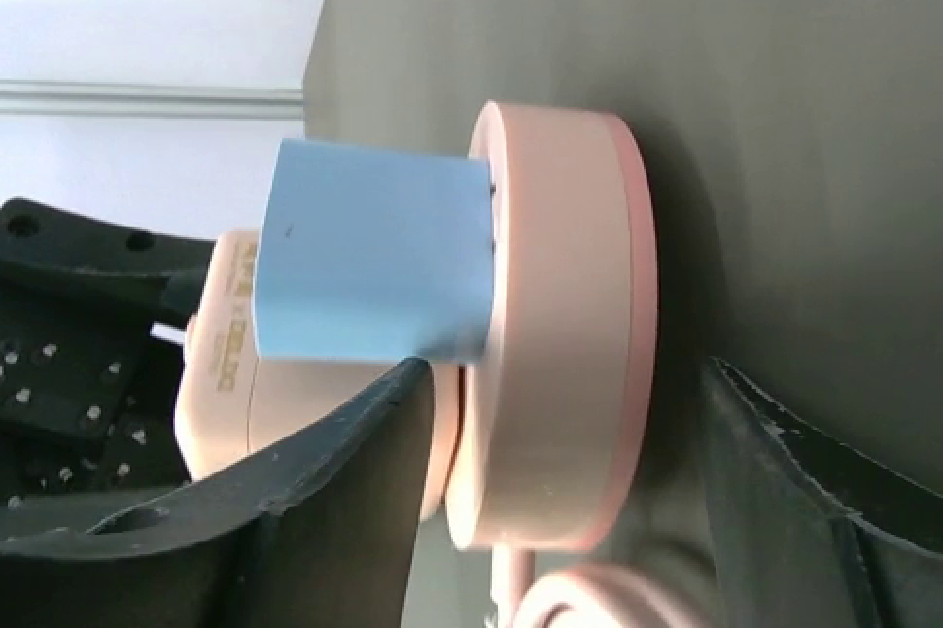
* **the blue plug at (380,253) distance from lens:** 13.9 cm
* **end effector lateral offset to the blue plug at (380,253):** left by 3.3 cm
